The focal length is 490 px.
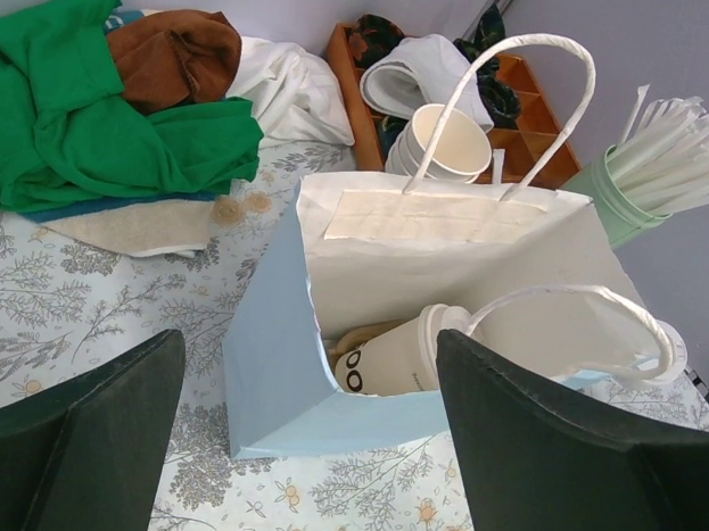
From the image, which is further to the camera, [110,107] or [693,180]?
[693,180]

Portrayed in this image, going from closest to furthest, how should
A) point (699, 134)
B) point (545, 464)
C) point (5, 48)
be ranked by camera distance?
point (545, 464) → point (5, 48) → point (699, 134)

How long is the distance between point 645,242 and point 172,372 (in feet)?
2.671

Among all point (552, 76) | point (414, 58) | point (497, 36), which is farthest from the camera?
point (552, 76)

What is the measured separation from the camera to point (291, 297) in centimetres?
25.4

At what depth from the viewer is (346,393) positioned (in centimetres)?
21.0

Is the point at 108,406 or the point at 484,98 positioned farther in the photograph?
the point at 484,98

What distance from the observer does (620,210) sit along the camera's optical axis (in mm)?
574

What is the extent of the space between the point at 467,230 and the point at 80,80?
1.156ft

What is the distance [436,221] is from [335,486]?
0.272m

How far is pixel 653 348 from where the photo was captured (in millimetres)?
302

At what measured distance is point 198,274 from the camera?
1.616 feet

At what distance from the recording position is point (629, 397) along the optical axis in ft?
2.107

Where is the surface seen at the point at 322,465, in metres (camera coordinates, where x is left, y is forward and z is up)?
(0.031, 0.453, -0.187)

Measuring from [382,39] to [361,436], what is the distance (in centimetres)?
54.6

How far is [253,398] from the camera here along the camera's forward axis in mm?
345

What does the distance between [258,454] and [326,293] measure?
5.71 inches

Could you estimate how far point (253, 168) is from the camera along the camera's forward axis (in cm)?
50.8

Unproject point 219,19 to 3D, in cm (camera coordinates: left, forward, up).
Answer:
(14.1, 49.8, 25.5)

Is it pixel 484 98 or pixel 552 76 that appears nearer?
pixel 484 98

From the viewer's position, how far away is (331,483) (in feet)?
1.472

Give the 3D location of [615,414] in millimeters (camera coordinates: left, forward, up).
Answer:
(-44, 85, -25)

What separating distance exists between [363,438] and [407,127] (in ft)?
0.961
